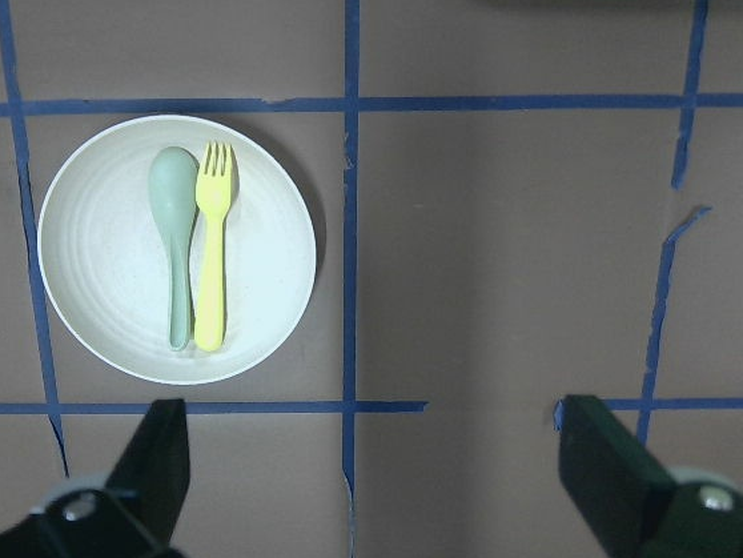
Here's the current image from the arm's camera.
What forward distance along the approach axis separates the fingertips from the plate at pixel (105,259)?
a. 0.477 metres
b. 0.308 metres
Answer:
b
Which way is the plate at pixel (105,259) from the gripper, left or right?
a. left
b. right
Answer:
a
